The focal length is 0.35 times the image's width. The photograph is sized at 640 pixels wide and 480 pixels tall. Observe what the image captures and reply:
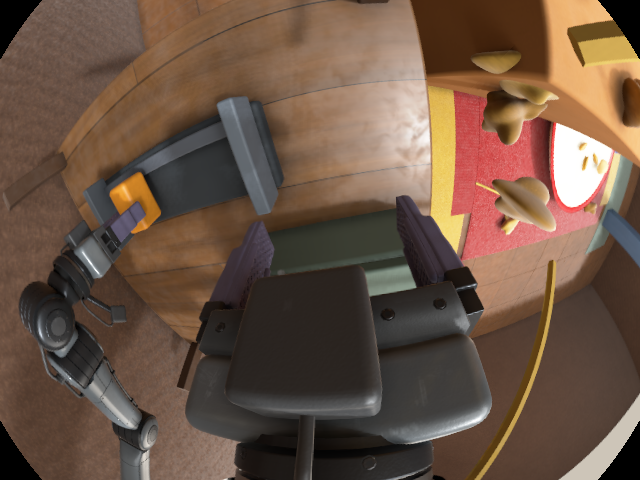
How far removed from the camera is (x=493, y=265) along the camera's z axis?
4.557 ft

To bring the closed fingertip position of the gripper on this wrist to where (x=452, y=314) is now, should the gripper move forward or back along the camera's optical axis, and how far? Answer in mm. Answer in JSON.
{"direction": "back", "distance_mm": 100}

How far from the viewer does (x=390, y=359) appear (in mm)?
52

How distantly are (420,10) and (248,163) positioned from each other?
2.208ft

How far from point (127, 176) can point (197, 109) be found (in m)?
0.189

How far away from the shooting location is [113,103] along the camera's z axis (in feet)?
0.766

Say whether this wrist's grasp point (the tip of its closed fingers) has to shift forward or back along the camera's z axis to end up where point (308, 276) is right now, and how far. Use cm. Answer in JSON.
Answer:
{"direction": "back", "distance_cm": 10.2}

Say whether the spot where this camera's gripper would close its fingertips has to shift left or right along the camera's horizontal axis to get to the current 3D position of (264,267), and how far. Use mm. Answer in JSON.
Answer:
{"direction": "left", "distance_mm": 45}

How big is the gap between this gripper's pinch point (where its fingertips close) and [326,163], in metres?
0.205

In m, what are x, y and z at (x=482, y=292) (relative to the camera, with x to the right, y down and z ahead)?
(1.474, 0.476, 1.593)

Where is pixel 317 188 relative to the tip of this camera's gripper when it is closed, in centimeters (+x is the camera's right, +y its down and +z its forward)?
(-1.2, -7.4, 20.0)

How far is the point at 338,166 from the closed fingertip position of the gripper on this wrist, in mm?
206

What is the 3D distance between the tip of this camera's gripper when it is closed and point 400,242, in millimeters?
181

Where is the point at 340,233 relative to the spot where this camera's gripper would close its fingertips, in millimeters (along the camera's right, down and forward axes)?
(25, 1, 198)

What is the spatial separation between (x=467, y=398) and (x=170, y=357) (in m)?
1.049

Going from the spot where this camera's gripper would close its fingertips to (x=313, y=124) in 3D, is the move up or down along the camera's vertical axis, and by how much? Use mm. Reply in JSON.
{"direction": "up", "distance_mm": 158}

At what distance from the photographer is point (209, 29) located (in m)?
0.191

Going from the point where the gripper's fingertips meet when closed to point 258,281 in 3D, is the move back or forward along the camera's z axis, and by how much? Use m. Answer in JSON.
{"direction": "back", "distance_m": 0.099}

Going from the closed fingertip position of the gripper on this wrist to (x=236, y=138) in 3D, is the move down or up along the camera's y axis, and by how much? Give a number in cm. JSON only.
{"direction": "up", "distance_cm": 10.8}

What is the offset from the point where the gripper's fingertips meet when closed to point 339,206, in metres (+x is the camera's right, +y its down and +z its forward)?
(0.026, -0.047, 0.220)
